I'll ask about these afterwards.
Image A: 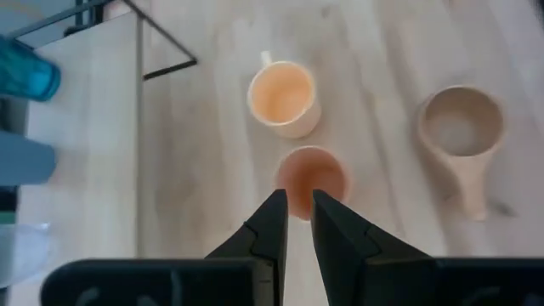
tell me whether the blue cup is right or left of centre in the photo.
left
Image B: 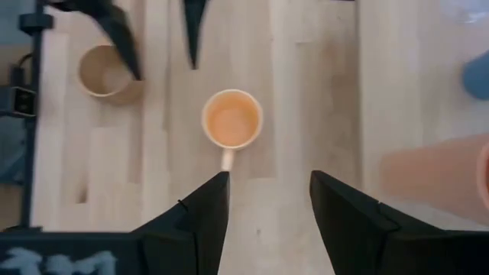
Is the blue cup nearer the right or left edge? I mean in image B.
right
